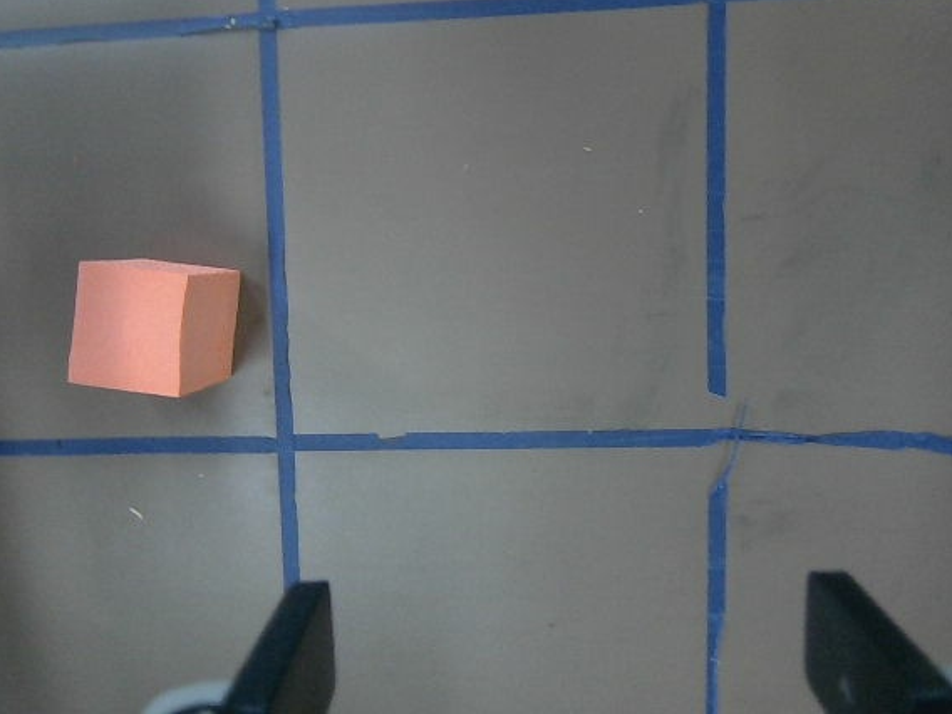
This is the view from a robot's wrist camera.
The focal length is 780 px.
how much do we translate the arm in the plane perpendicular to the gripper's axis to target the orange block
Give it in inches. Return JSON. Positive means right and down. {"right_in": -7.4, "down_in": -1.2}
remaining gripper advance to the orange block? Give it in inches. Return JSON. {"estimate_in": 8.8}
